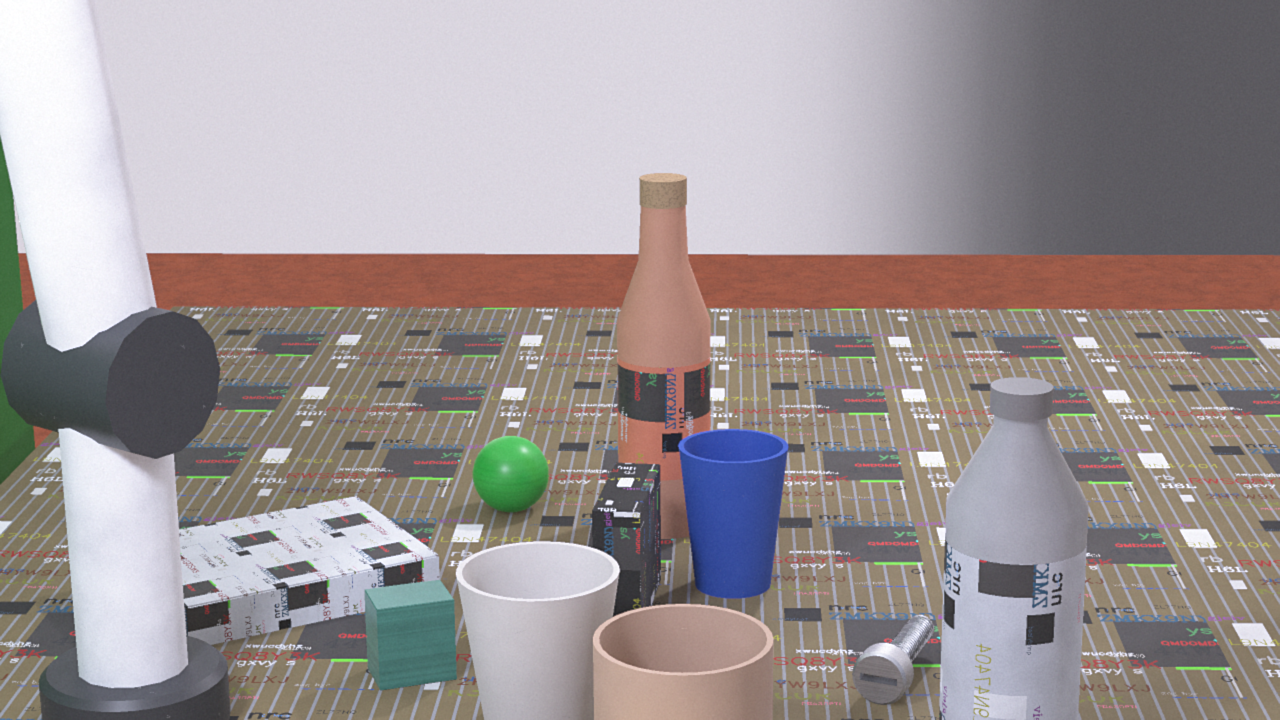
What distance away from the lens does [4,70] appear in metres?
1.025

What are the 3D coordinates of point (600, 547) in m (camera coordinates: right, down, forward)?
(-0.023, 0.107, 1.266)

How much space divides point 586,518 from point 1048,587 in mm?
465

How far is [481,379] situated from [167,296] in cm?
371.1

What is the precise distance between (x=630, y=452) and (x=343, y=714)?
1.035 feet

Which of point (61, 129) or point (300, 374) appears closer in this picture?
point (61, 129)

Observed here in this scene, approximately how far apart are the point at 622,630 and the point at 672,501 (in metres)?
0.334

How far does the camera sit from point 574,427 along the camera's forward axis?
165.8cm

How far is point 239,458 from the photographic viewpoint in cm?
159.3

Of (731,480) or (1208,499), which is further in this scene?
(1208,499)

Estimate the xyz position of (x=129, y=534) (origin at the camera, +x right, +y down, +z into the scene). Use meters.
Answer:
(-0.255, 0.087, 1.107)

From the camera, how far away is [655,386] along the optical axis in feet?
4.596

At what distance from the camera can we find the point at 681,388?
55.23 inches

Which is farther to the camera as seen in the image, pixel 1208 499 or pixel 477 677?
pixel 1208 499

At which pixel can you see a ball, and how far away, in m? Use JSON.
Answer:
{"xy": [510, 474], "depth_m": 1.451}

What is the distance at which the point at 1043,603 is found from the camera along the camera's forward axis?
1.066 m

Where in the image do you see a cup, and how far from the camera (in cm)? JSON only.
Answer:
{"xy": [536, 635], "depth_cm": 111.4}

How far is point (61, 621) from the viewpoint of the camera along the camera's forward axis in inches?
51.32

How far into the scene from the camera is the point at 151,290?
1.096 metres
